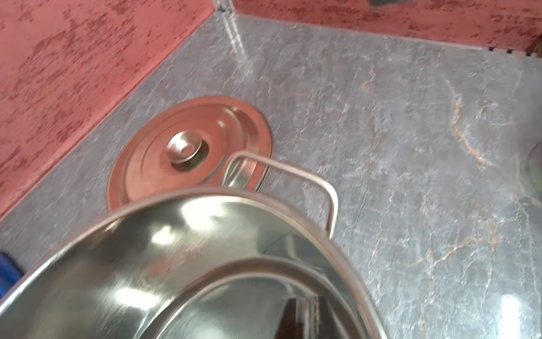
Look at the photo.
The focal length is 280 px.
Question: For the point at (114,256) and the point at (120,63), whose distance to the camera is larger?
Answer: the point at (120,63)

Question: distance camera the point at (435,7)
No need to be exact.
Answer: 20 inches

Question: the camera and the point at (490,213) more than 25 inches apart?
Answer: no

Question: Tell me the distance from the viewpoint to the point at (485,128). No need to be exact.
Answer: 15 inches

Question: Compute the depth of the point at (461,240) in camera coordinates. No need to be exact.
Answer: 12 inches

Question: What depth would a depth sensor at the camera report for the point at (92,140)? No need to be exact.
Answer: 22 inches

